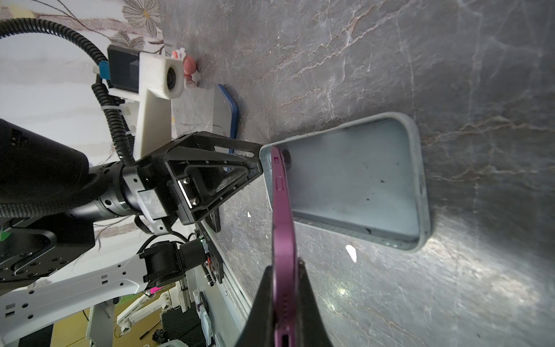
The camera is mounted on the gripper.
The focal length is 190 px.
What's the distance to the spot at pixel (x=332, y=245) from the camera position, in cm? Approx. 16.6 cm
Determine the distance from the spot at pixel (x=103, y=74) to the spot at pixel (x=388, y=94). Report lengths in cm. Approx. 22.0 cm
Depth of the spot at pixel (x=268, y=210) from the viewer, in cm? Approx. 24.5 cm
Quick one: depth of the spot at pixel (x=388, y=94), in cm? Approx. 11.1 cm
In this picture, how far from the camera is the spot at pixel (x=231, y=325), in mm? Approx. 481 mm
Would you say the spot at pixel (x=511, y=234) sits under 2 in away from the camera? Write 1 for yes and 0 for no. 0
